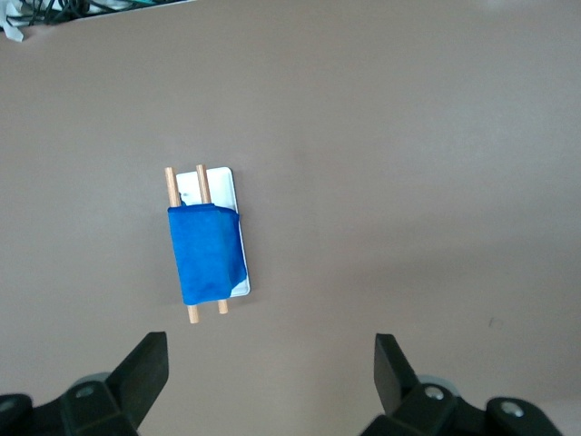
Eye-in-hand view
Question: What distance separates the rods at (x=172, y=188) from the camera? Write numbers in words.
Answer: Fifty-three centimetres

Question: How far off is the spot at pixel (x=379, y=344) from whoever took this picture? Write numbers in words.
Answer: Fourteen centimetres

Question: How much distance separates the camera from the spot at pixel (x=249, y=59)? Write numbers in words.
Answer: Sixty-five centimetres

